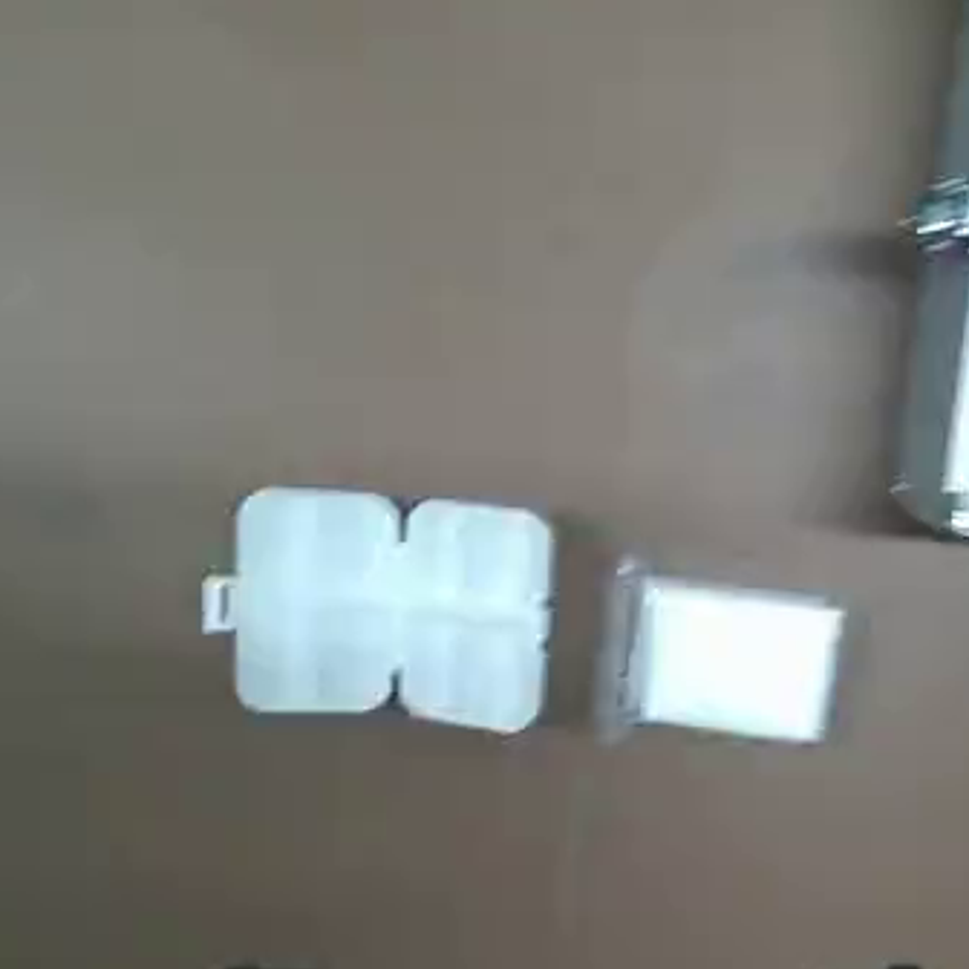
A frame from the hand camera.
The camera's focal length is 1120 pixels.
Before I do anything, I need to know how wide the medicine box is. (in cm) about 10.8 cm
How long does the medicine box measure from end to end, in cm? about 17.0 cm
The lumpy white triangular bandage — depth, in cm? about 56.0 cm
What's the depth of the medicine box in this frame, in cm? about 55.7 cm
